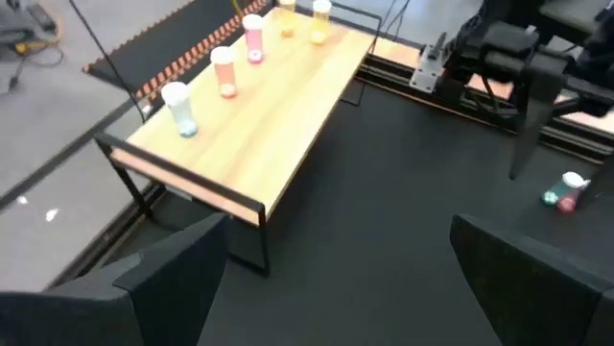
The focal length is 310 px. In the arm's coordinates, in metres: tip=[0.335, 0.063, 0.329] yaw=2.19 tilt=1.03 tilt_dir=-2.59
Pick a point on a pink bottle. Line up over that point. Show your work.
Pink bottle: at (223, 56)
Where the gripper would land: below the image
Gap right in the image ≈ -0.103 m
Gap up in the image ≈ 0.293 m
Image right, in the arm's axes = (cos(yaw), sin(yaw)) = (cos(2.19), sin(2.19)) = (-0.580, 0.814)
Image up, in the arm's axes = (-sin(yaw), cos(yaw)) = (-0.814, -0.580)
Move = gap right × image right + gap up × image up = -0.103 × (-0.580, 0.814) + 0.293 × (-0.814, -0.580) = (-0.179, -0.254) m
Target = tip + move = (0.335, 0.063) + (-0.179, -0.254) = (0.156, -0.191) m
Distance to move = √((-0.179)² + (-0.254)²) = 0.311 m
Lined up before the move (within 0.02 m)? 0.311 ≥ 0.02, so no
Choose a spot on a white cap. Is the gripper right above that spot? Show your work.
White cap: at (176, 90)
Where the gripper would land: below the image
Gap right in the image ≈ -0.142 m
Gap up in the image ≈ 0.225 m
Image right, in the arm's axes = (cos(yaw), sin(yaw)) = (cos(2.19), sin(2.19)) = (-0.580, 0.814)
Image up, in the arm's axes = (-sin(yaw), cos(yaw)) = (-0.814, -0.580)
Move = gap right × image right + gap up × image up = -0.142 × (-0.580, 0.814) + 0.225 × (-0.814, -0.580) = (-0.101, -0.246) m
Target = tip + move = (0.335, 0.063) + (-0.101, -0.246) = (0.234, -0.183) m
Distance to move = √((-0.101)² + (-0.246)²) = 0.266 m
Lined up (within 0.02 m)? 0.266 ≥ 0.02, so no
